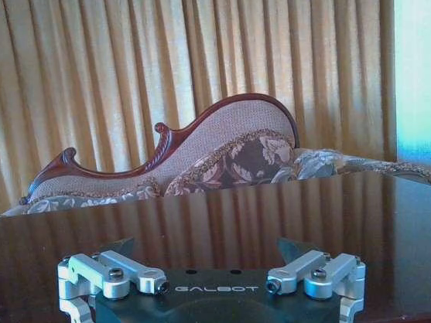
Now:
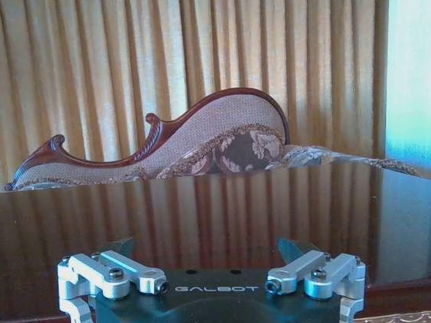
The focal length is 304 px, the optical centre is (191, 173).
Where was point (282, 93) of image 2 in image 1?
[289, 96]
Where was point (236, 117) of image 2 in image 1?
[245, 123]
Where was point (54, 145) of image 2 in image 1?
[66, 158]
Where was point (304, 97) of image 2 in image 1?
[311, 99]
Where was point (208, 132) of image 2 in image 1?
[218, 139]
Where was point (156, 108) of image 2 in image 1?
[164, 117]
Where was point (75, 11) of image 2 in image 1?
[81, 25]
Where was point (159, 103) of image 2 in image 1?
[167, 112]
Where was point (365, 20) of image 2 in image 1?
[370, 19]
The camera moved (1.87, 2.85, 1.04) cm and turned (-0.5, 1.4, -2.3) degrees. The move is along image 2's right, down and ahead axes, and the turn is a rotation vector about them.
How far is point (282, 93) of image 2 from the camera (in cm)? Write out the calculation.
Same point in image 1: (289, 96)
Lens distortion: small
Without the rotation = (289, 96) rotated by (0.5, -1.4, 2.3) degrees = (284, 98)
Parallax in y = 98 - 93 = 5 px, too small to triangulate
Depth ≈ 231.2 cm
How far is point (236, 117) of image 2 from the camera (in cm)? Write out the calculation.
Same point in image 1: (245, 123)
Lens distortion: small
Without the rotation = (245, 123) rotated by (0.5, -1.4, 2.3) degrees = (239, 123)
Parallax in y = 123 - 117 = 6 px, too small to triangulate
Depth ≈ 172.3 cm
